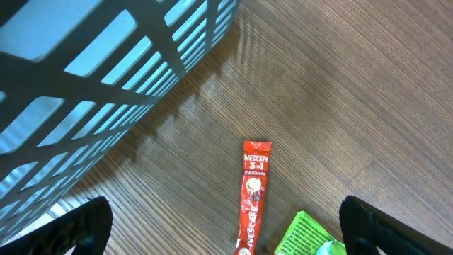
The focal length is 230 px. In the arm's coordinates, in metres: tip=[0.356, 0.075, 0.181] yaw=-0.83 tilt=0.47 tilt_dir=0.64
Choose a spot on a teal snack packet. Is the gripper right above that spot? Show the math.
Teal snack packet: at (307, 237)
Spot straight below the gripper: (219, 155)
Offset right in the picture ≈ 0.110 m
Offset up in the picture ≈ -0.101 m
Picture right, in the arm's axes = (cos(yaw), sin(yaw)) = (cos(-0.83), sin(-0.83)) = (0.675, -0.738)
Picture up, in the arm's axes = (-sin(yaw), cos(yaw)) = (0.738, 0.675)
Move = offset right × picture right + offset up × picture up = 0.110 × (0.675, -0.738) + (-0.101) × (0.738, 0.675) = (0.000, -0.149) m
Goal = tip + move = (0.356, 0.075) + (0.000, -0.149) = (0.356, -0.074) m
Distance to move = √(0.000² + (-0.149)²) = 0.149 m
Lined up (within 0.02 m)? 0.149 ≥ 0.02, so no
